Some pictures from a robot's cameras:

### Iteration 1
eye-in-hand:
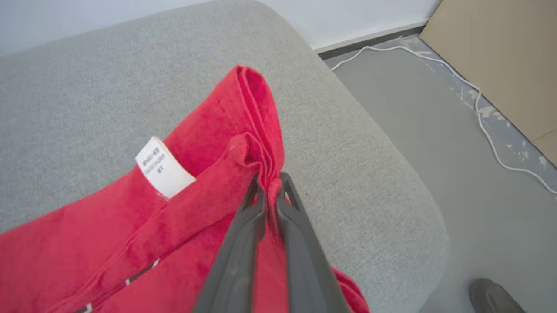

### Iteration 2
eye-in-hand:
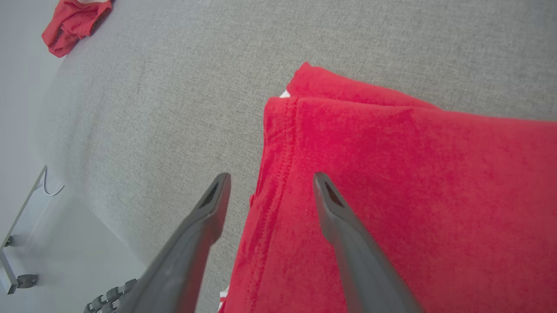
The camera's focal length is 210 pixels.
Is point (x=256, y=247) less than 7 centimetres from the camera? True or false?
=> False
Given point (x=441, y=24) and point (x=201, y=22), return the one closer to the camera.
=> Point (x=441, y=24)
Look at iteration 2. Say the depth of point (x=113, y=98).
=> About 24.3 centimetres
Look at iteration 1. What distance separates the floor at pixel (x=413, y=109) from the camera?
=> About 68.9 centimetres
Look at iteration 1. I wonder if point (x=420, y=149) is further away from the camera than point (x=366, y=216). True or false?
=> True
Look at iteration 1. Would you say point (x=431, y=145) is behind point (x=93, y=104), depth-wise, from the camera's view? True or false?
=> True
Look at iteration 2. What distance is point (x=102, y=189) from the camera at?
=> About 22.6 centimetres
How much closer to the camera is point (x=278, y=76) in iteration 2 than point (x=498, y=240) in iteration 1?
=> 35.6 centimetres
